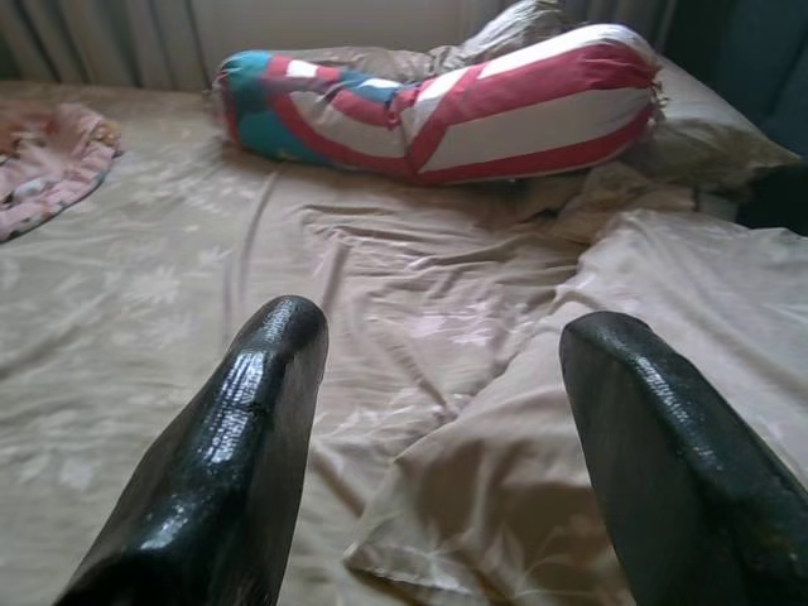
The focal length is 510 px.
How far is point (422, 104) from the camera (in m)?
0.84
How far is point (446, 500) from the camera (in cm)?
37.8
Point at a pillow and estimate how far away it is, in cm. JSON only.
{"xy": [557, 106], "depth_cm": 70.9}
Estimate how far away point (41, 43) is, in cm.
124.8
